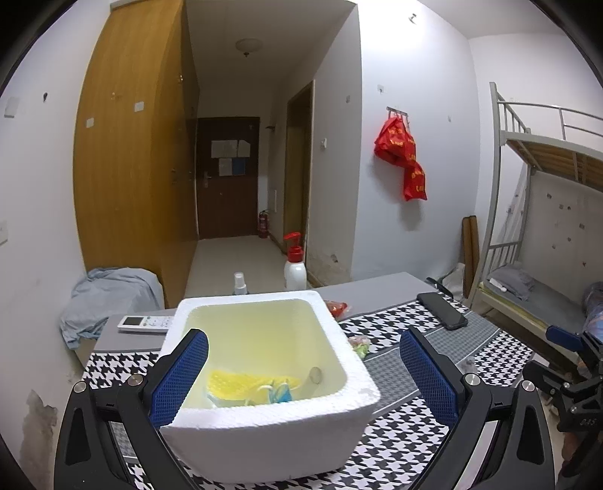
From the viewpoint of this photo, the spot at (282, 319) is 11.0 in away.
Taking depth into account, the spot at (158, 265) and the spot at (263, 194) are 110.6 in apart.
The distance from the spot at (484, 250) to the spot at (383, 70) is 55.5 in.
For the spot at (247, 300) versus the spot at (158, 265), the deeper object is the spot at (158, 265).
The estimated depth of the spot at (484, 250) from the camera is 45.7 in.
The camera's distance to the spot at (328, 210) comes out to 72.2 in.
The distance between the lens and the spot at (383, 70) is 44.8 in.
